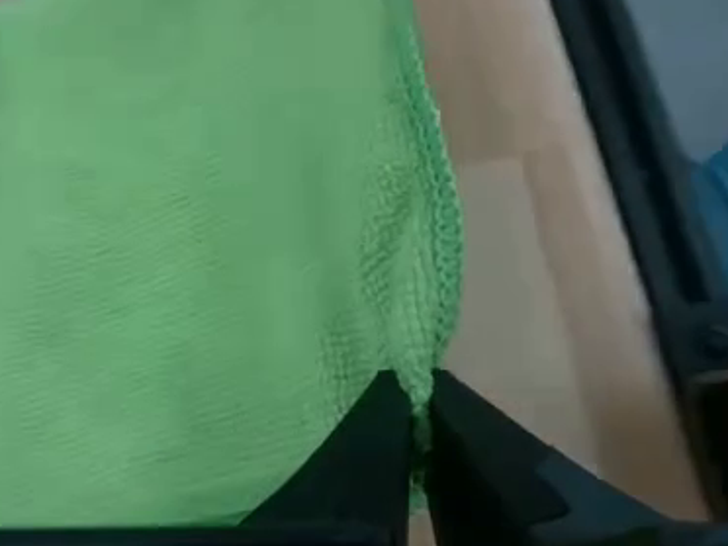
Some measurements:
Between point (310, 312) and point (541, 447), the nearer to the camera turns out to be point (541, 447).
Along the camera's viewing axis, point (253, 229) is 17 centimeters out.
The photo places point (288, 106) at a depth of 17 centimeters.
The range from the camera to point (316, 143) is 17 centimeters.
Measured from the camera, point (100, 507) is 15 centimeters away.
